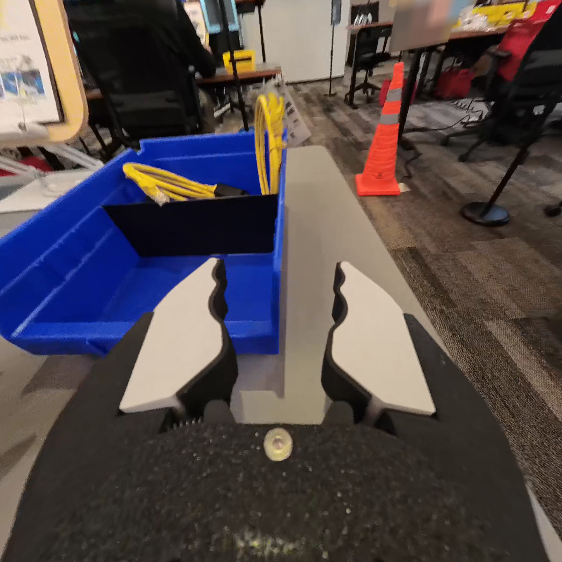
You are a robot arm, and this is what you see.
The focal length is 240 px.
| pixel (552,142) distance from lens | 211.9 centimeters |
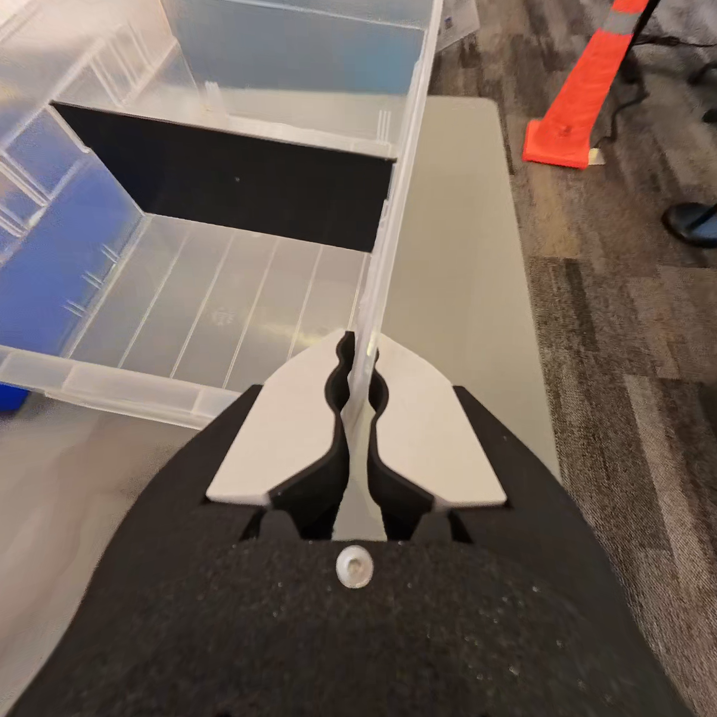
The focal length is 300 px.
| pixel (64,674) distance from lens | 4.1 centimeters |
